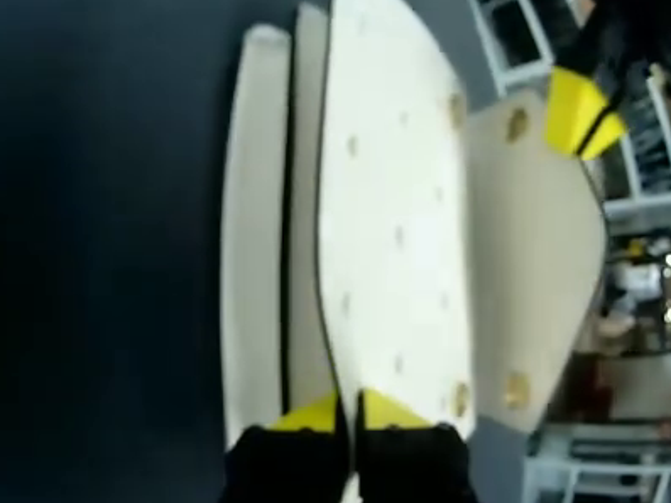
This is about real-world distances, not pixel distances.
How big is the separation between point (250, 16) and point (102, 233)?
0.128 metres

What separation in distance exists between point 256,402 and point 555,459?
3.399 metres

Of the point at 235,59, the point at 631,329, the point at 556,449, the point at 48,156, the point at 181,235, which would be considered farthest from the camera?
the point at 631,329

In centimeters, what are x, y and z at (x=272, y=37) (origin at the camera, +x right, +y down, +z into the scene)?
(-3.3, -10.9, 15.8)

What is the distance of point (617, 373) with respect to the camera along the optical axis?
354.9 cm

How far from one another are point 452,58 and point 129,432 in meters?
0.398

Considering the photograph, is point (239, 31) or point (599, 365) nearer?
point (239, 31)

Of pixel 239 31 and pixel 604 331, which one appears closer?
pixel 239 31

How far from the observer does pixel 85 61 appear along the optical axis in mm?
95

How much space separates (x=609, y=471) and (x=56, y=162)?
3.580 meters

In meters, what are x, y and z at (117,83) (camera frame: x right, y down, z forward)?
(-0.081, -0.063, 0.105)

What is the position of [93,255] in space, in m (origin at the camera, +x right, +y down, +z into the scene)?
(-0.079, 0.001, 0.098)

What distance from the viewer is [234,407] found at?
0.412ft

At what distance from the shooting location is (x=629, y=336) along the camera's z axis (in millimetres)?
3515

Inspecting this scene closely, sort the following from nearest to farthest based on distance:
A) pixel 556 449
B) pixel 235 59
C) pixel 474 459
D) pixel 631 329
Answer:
pixel 235 59, pixel 474 459, pixel 556 449, pixel 631 329

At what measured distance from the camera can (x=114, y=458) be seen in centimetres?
9.0

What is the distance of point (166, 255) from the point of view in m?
0.117

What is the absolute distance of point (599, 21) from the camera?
10.7 centimetres

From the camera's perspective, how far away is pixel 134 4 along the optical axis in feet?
0.353

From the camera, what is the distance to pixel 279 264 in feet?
0.471

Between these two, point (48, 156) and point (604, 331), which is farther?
point (604, 331)

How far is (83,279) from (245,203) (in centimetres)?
6.9

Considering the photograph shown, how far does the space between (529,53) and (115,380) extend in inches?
160.11
